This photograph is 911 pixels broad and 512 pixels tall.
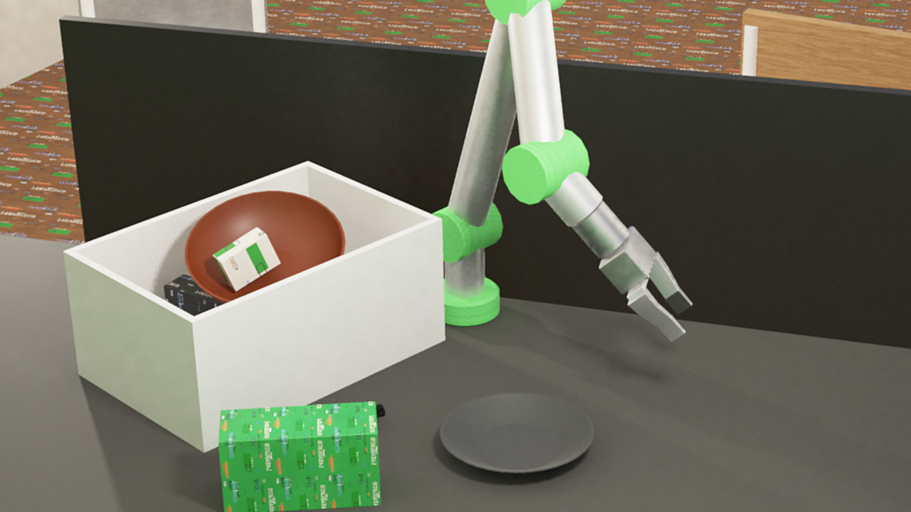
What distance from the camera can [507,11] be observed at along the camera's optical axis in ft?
7.23

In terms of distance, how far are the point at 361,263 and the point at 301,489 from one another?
0.33 m

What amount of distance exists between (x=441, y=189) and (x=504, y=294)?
18.7 cm

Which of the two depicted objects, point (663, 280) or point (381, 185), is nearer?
point (663, 280)

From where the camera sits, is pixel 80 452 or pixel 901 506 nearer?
pixel 901 506

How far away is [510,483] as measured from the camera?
2.12m

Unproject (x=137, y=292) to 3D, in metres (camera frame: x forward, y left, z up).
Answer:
(2.190, 0.365, -0.042)

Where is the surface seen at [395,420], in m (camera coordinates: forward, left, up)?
(2.252, 0.071, -0.195)

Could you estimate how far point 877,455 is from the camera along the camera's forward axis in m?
2.16

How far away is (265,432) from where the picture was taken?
6.744 feet

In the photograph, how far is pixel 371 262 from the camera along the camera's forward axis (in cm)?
228.9

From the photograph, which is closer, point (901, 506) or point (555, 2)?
point (901, 506)

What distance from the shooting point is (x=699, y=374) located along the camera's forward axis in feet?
7.66

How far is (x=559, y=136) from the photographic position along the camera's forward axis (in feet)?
7.11

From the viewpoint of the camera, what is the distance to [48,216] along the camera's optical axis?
5.01 meters

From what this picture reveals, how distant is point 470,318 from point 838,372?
0.47 metres

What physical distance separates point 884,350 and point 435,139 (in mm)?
748
